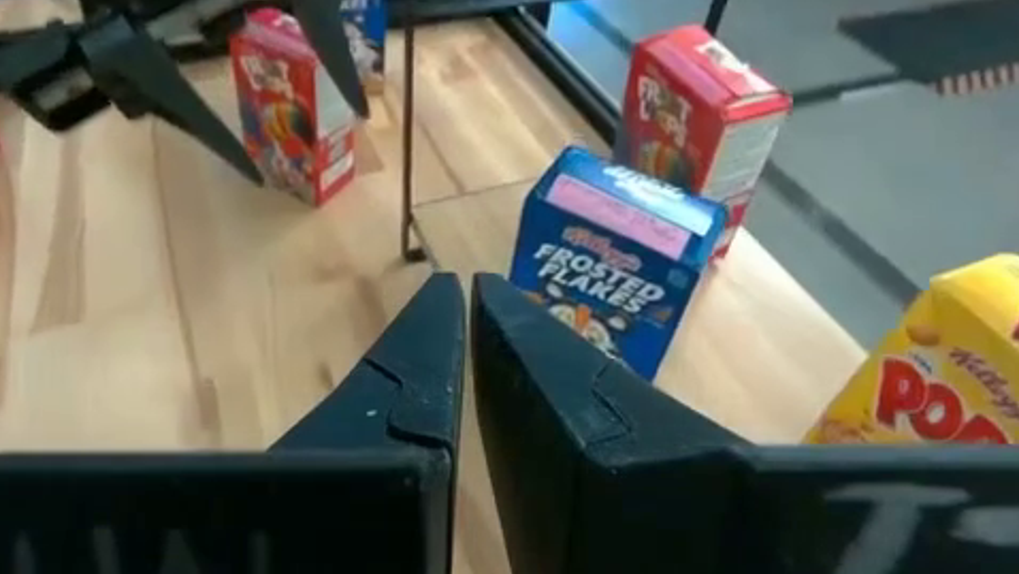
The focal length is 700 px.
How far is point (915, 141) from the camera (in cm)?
196.6
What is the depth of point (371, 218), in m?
0.499
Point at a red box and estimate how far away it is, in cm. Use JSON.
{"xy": [704, 109], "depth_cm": 33.3}
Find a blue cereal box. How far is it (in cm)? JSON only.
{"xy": [619, 235], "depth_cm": 26.1}
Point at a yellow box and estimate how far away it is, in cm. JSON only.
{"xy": [979, 374], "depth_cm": 23.9}
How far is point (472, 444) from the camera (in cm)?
37.1
